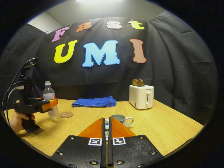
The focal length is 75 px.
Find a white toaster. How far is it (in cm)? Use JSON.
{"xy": [142, 96], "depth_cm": 41.1}
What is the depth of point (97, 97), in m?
0.693
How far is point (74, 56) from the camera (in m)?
0.665
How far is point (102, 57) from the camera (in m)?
0.649
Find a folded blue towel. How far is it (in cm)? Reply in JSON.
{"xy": [95, 102], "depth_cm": 58.3}
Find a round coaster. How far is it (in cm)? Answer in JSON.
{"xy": [66, 114], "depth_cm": 37.1}
